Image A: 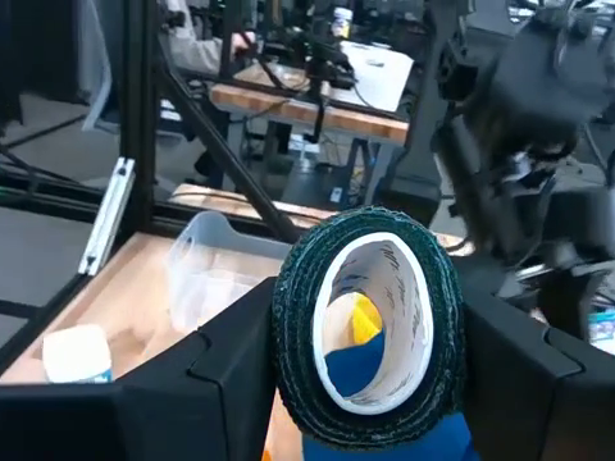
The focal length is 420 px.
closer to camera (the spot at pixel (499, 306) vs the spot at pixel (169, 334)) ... The spot at pixel (499, 306)
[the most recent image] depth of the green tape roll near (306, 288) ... 83 mm
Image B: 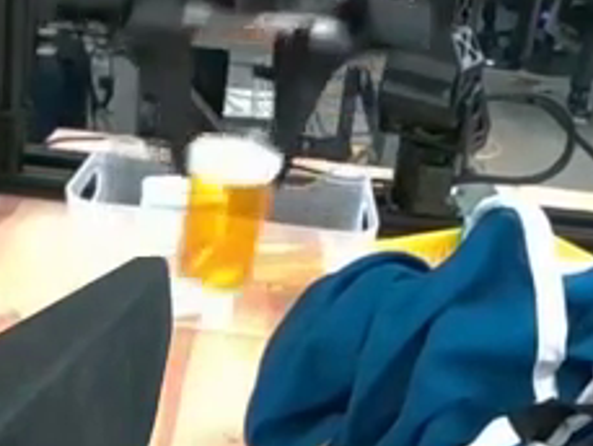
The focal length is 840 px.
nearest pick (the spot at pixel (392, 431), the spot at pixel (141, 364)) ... The spot at pixel (141, 364)
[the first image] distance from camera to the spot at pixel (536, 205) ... 263 mm
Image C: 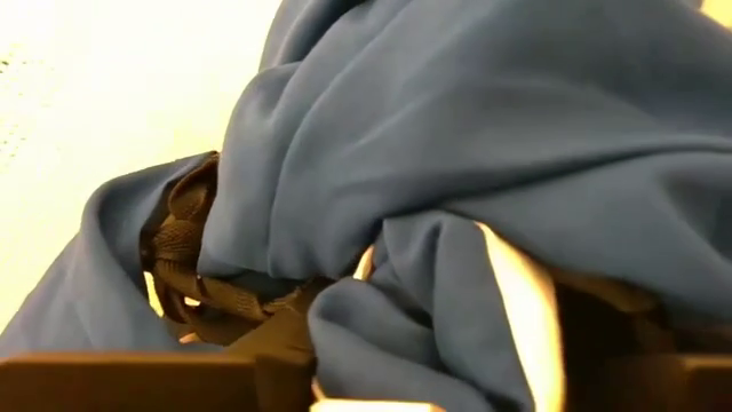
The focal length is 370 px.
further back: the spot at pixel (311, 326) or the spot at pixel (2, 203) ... The spot at pixel (2, 203)
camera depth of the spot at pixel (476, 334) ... 67 mm
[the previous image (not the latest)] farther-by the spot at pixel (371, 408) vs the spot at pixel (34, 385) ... 278 mm
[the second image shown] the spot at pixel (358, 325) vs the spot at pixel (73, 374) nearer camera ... The spot at pixel (73, 374)
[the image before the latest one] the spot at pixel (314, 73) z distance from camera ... 405 mm
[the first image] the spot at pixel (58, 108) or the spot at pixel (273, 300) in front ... The spot at pixel (273, 300)
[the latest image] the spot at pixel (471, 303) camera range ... 69 mm
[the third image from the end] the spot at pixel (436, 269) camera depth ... 87 mm
